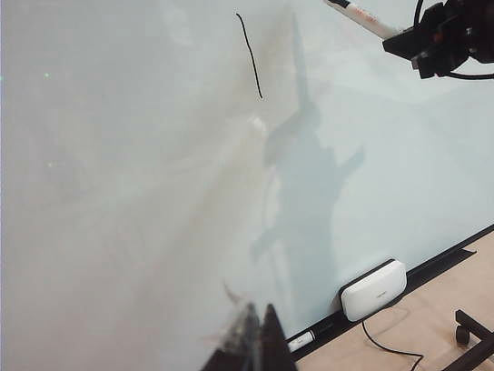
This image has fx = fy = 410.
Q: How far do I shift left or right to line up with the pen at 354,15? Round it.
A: right by 7 centimetres
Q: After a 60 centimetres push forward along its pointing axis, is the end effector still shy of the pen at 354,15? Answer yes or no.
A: no
